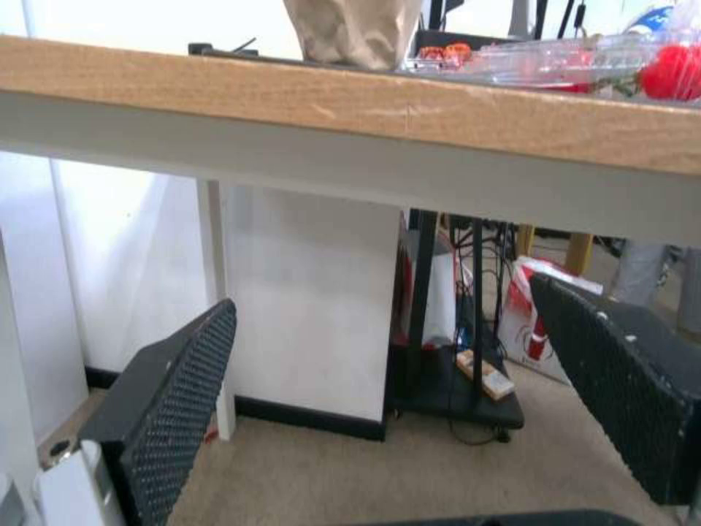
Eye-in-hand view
In this image, the depth of the point at (x=247, y=239) is roughly 90 centimetres.
Comparing how far the point at (x=367, y=294) and the point at (x=475, y=337) are from the camera, the nearer is the point at (x=367, y=294).
The distance between the camera and the point at (x=284, y=496) comes out to 86 centimetres.
The distance from the camera to the point at (x=401, y=51) is 24 centimetres.
Relative to the camera, the point at (x=680, y=367) sits at a depth of 7 centimetres.
The distance of the point at (x=367, y=294) from the point at (x=680, y=367) is about 84 centimetres.
The estimated depth of the point at (x=666, y=394) from the camera is 7 centimetres.
The actual distance between the point at (x=247, y=239) and the point at (x=284, y=496) is close to 48 centimetres.
